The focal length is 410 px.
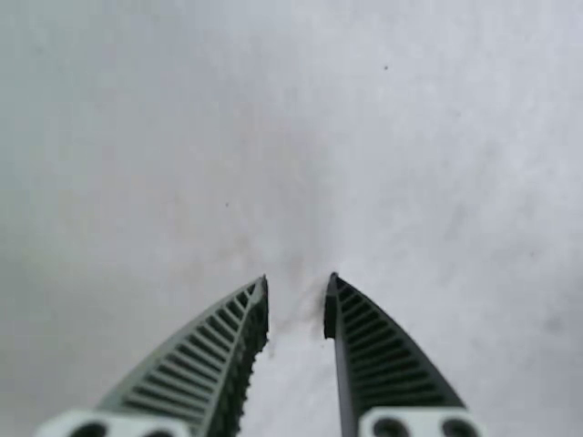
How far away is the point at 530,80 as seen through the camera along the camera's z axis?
0.117 meters

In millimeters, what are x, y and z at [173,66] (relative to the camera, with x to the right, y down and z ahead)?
(-30, -41, 116)

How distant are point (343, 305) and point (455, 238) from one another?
0.041 m

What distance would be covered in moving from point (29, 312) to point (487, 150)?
0.488 feet

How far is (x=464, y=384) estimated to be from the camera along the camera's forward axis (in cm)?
13.6

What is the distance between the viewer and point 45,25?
0.373ft

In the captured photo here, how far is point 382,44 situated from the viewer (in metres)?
0.116

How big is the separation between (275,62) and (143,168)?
0.162ft

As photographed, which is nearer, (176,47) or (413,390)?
(413,390)

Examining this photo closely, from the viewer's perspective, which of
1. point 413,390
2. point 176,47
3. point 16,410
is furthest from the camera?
point 16,410

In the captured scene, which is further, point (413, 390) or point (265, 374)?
point (265, 374)

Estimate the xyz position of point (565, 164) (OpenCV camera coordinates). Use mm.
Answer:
(82, -14, 120)

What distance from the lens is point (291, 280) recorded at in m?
0.130

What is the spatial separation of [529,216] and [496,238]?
0.011 m

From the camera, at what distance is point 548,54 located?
4.55 inches

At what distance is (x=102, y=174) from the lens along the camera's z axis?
0.123 meters

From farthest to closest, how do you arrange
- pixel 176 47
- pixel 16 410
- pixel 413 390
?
pixel 16 410 > pixel 176 47 > pixel 413 390

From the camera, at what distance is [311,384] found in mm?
137

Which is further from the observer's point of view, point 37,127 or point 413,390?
point 37,127

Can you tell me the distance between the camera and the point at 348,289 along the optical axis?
119 millimetres

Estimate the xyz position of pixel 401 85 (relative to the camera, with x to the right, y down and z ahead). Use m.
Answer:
(0.034, -0.036, 0.118)

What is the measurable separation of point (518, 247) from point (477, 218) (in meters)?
0.016
